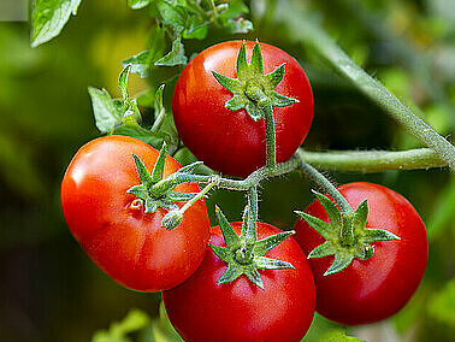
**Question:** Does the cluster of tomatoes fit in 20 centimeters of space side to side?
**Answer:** Yes.

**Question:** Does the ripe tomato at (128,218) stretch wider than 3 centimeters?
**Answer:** Yes.

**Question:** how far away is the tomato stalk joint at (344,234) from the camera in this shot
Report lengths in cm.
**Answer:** 39.6 centimeters.

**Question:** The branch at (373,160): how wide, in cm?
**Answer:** 0.8 centimeters.

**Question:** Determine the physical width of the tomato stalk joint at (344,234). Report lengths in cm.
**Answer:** 3.8 centimeters.

